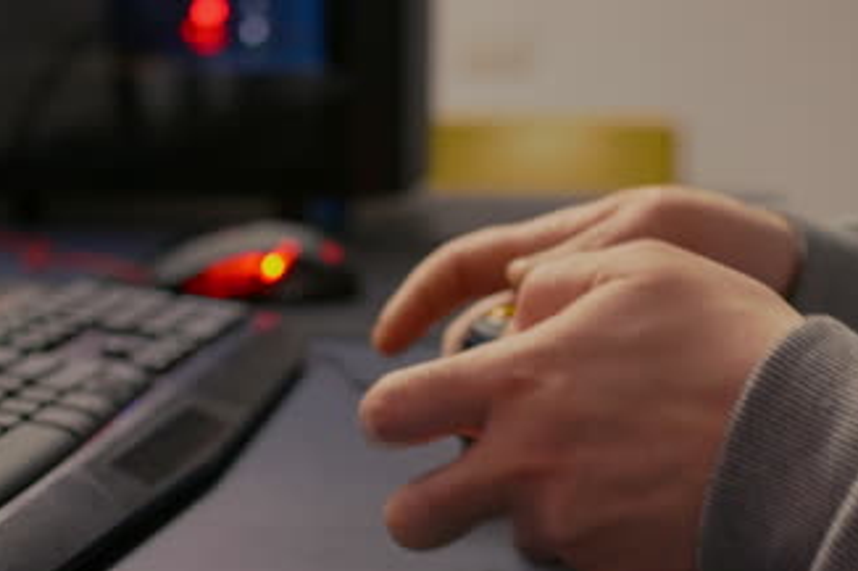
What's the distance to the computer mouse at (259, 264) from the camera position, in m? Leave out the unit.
1.138
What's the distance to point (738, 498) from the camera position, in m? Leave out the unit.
0.699
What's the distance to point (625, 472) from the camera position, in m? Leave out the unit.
0.715
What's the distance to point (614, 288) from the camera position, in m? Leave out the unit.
0.733
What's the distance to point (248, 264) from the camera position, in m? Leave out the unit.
1.133
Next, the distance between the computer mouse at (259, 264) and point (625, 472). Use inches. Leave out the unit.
18.4
